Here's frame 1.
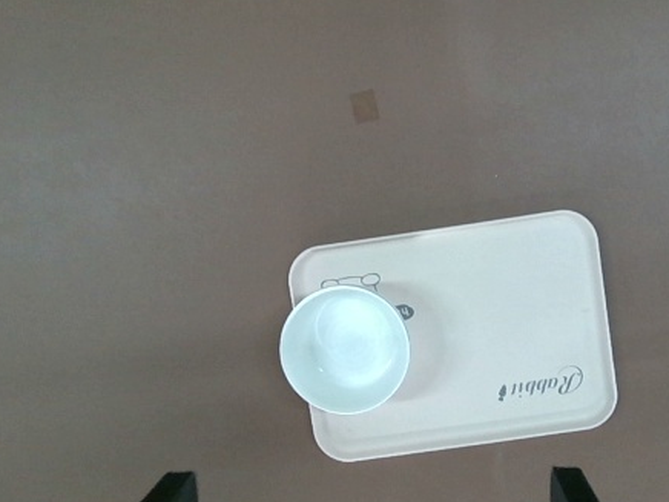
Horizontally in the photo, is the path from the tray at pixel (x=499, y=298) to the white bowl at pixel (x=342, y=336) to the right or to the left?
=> left
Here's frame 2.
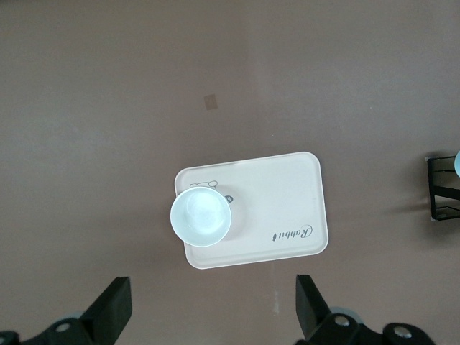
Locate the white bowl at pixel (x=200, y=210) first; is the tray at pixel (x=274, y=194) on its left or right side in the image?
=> right
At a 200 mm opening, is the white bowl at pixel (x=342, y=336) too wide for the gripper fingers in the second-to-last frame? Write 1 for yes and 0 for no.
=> 0
